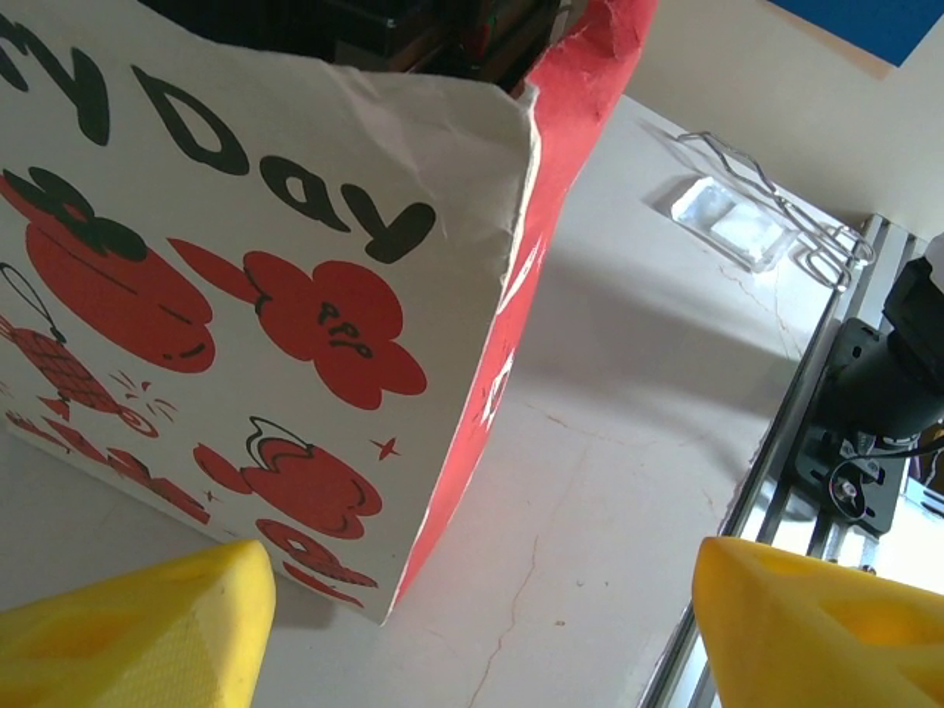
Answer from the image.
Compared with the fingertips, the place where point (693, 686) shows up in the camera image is lower.
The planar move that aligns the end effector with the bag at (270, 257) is 4.2 cm left and 4.0 cm up.
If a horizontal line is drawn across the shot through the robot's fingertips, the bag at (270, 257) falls above it.
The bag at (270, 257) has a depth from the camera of 11.4 cm.
